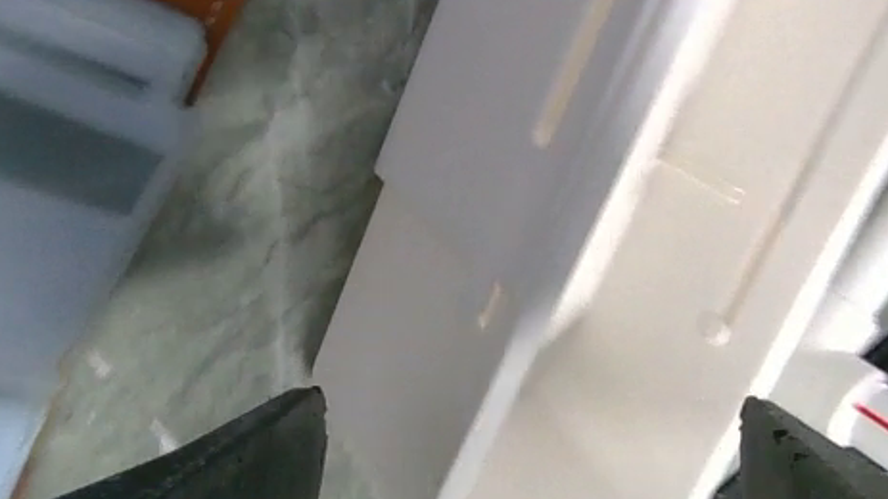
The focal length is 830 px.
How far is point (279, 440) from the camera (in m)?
0.127
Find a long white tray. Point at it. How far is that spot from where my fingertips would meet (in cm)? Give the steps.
Where the fingertips would meet: pixel (529, 411), depth ≈ 14.9 cm
Long white tray: pixel (656, 196), depth ≈ 22.8 cm
Ahead = object depth - fingertip depth = 22.8 - 14.9 = 7.9 cm
Right of the fingertips ≈ 3.2 cm
Down from the fingertips ≈ -5.0 cm
Straight-line distance = √(ahead² + right² + down²) = √(7.9² + 3.2² + (-5.0)²) = 9.9 cm
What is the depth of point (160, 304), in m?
0.162
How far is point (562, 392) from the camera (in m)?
0.237
